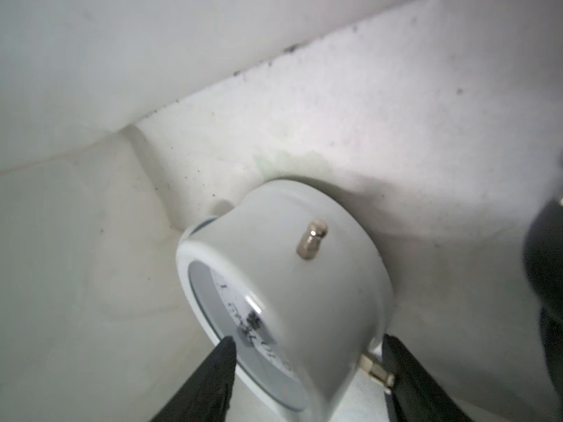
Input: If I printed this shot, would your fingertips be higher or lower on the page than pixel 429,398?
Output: In the shot, the fingertips appear higher than pixel 429,398.
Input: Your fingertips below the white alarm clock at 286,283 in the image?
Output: Yes.
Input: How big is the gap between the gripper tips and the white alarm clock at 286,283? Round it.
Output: I estimate 0.03 m.
